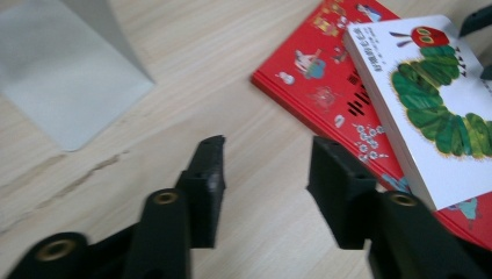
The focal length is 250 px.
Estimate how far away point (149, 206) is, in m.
0.066
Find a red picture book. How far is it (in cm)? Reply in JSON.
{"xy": [306, 76], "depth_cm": 23.0}
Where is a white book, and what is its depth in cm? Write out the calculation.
Position in the image: (419, 66)
Edge pixels: (398, 19), (477, 194)
Size in the image = √((477 - 398)² + (194 - 19)²) = 192 px
True size ≈ 17.8 cm
Depth = focal length · true size / size in the image = 250 · 17.8 / 192 = 23.2 cm
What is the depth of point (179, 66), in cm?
22.3
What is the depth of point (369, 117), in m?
0.227
